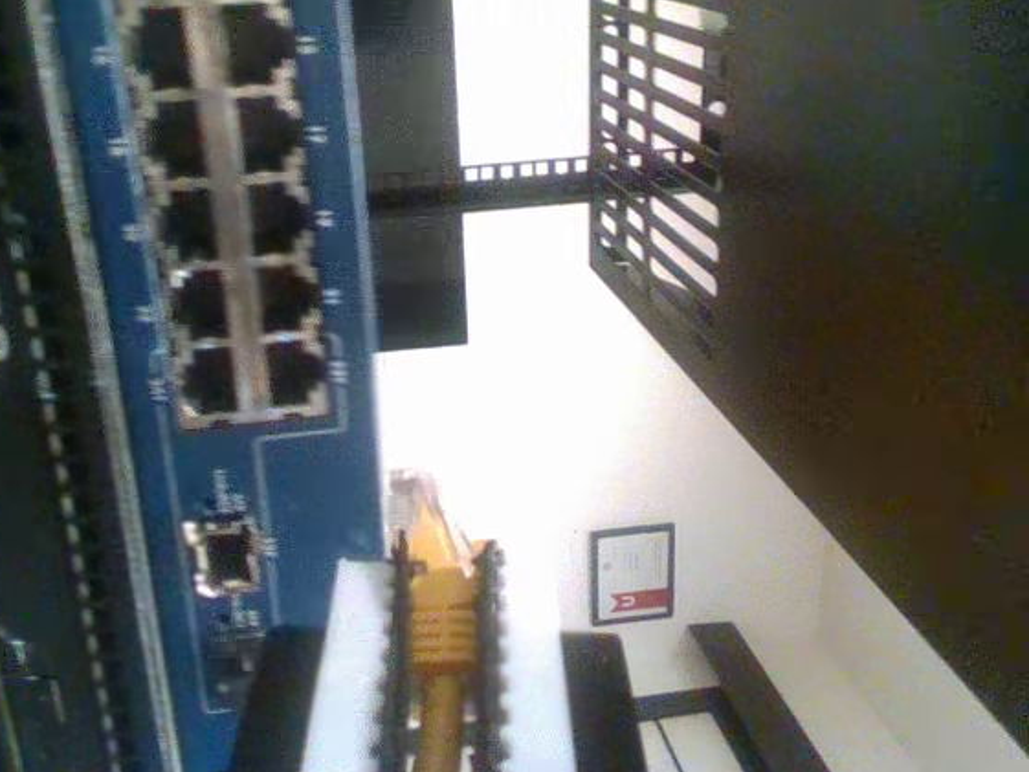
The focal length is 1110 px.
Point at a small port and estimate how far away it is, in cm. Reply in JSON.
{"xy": [261, 44], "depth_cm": 17.9}
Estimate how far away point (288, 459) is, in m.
0.205
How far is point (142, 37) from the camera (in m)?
0.176
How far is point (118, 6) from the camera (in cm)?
17.3
